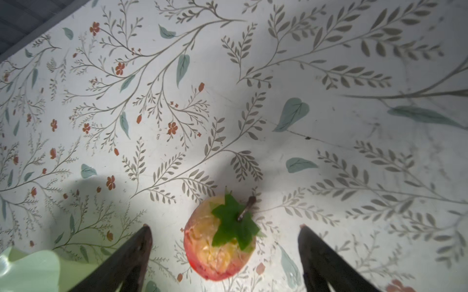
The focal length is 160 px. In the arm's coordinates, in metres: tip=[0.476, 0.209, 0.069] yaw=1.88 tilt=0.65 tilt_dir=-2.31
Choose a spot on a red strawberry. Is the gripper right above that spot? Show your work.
Red strawberry: pixel (220, 242)
Spot straight below the gripper: (232, 225)
Error right in the image ≈ -0.007 m
Error up in the image ≈ -0.008 m
Image right, in the arm's axes = (cos(yaw), sin(yaw)) = (cos(1.88), sin(1.88)) = (-0.304, 0.953)
Image up, in the arm's axes = (-sin(yaw), cos(yaw)) = (-0.953, -0.304)
Move = error right × image right + error up × image up = -0.007 × (-0.304, 0.953) + (-0.008) × (-0.953, -0.304) = (0.010, -0.004) m
Goal = tip + move = (0.476, 0.209) + (0.010, -0.004) = (0.486, 0.205) m
Length of the move = √(0.010² + (-0.004)²) = 0.011 m
Lined up (within 0.02 m)? 0.011 < 0.02, so yes
